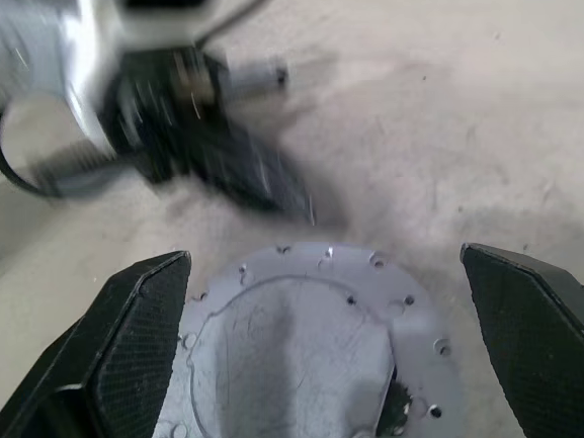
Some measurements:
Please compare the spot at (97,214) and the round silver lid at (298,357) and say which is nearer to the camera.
Between the spot at (97,214) and the round silver lid at (298,357), the one closer to the camera is the round silver lid at (298,357).
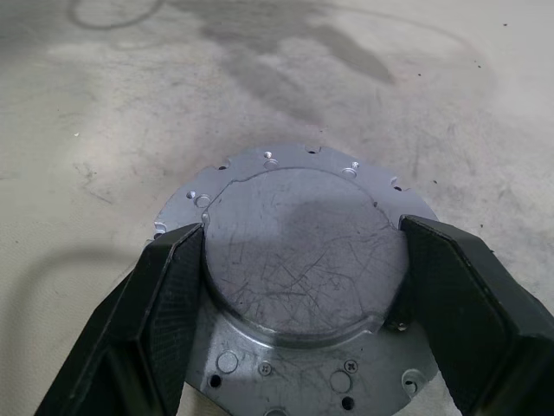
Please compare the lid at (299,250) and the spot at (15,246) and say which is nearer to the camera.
Between the lid at (299,250) and the spot at (15,246), the one closer to the camera is the lid at (299,250).
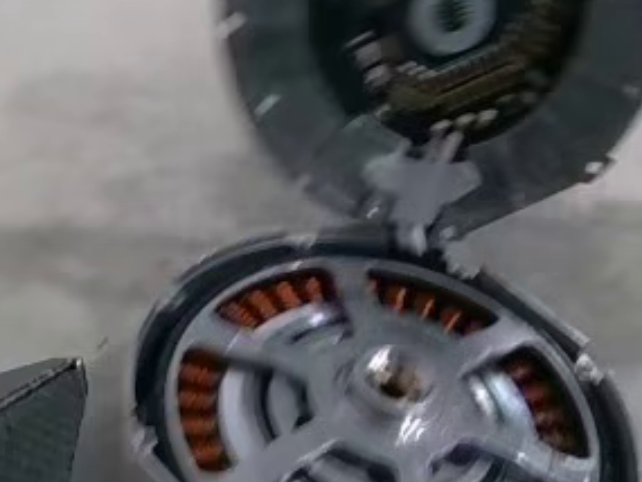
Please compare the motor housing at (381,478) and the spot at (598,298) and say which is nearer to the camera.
Between the motor housing at (381,478) and the spot at (598,298), the one closer to the camera is the motor housing at (381,478).
